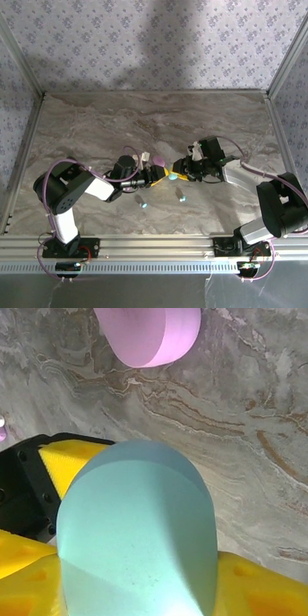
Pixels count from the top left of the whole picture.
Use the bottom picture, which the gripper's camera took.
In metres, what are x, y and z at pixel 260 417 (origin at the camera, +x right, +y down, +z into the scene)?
(0.041, -0.017, 0.135)

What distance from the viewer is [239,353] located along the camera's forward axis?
13.4cm

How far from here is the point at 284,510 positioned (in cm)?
13.9

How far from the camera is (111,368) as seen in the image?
7.79 inches

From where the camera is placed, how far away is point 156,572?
0.08 m

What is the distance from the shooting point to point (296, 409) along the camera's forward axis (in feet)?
0.41

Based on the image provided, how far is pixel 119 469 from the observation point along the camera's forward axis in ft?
0.27

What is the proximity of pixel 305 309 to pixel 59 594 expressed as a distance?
110 millimetres

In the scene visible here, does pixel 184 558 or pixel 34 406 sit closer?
pixel 184 558

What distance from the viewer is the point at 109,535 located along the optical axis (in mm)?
83

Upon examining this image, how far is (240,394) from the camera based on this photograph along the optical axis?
13.9 cm

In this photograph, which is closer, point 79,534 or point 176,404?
point 79,534

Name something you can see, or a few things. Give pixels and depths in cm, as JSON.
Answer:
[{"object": "teal case", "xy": [138, 559], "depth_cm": 8.3}]

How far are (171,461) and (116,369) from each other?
123 millimetres

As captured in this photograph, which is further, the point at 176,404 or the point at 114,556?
the point at 176,404

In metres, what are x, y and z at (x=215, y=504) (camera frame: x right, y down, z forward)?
(0.028, 0.020, 0.166)

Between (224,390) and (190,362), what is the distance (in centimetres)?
2.1

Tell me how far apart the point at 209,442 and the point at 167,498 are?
0.268 feet
